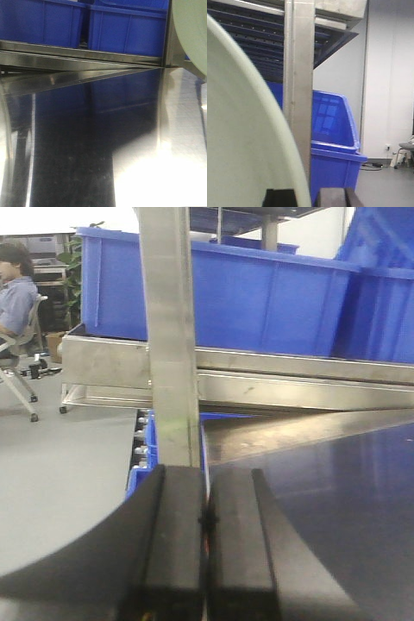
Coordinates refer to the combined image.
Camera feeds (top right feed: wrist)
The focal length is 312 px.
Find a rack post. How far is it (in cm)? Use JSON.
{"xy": [299, 67], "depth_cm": 67.2}
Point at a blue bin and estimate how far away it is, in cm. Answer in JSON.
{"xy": [331, 145], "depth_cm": 75.7}
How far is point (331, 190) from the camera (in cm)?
11.3
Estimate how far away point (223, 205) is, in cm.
15.7
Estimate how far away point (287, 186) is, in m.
0.110
